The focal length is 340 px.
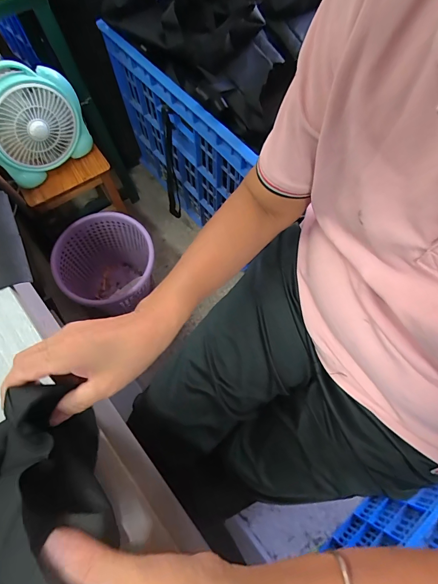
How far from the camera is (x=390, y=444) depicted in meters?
0.423

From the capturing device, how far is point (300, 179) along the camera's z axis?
0.338 metres

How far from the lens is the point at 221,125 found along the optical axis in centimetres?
66.5

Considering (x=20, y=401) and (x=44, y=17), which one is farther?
(x=44, y=17)

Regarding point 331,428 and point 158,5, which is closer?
point 331,428

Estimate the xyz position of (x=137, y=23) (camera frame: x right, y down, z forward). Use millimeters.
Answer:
(-199, -655, 770)

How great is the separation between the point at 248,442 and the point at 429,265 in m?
0.391

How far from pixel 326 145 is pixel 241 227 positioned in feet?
0.442

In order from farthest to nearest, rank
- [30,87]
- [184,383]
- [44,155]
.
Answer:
1. [44,155]
2. [30,87]
3. [184,383]

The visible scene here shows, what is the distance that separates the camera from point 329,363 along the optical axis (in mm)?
428

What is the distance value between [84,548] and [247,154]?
62.5 centimetres

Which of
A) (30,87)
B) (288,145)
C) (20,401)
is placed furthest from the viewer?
(30,87)

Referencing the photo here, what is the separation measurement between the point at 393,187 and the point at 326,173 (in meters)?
0.066

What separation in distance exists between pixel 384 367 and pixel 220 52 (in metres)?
0.636

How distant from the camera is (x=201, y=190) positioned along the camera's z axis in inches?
37.78

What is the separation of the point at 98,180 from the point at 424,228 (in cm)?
79.2

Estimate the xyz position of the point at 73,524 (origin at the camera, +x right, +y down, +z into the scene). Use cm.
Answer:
(-10.1, 15.8, 23.8)

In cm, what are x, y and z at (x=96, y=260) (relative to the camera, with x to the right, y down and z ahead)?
(-40.6, -10.7, 109.3)

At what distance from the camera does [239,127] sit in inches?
26.31

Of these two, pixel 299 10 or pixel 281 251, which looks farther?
pixel 299 10

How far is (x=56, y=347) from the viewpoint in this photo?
280 mm

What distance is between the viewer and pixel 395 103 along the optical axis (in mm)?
220

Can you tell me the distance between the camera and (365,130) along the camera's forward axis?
244 mm
